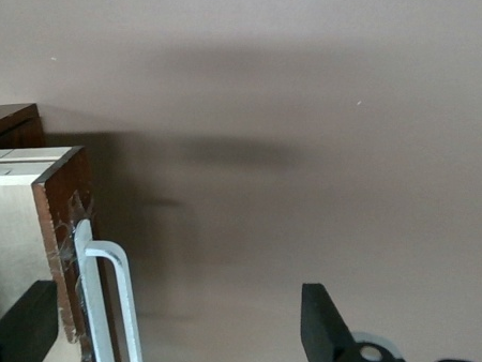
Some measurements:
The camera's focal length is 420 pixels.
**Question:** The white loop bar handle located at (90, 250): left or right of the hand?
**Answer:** left

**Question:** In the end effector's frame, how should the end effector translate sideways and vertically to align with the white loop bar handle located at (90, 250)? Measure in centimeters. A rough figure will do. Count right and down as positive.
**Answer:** [-8, 7]

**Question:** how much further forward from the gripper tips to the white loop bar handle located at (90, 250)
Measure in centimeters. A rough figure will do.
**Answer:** 17

